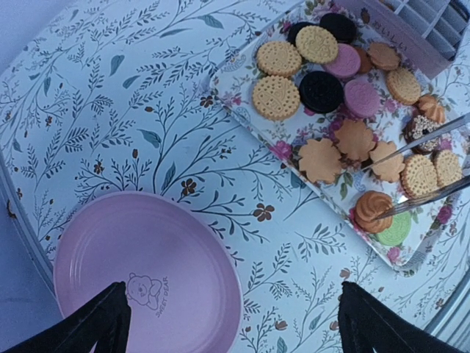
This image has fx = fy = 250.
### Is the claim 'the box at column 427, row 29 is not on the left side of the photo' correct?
yes

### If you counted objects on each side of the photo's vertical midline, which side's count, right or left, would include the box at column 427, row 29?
right

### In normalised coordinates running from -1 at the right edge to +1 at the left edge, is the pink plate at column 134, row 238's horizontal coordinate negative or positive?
positive

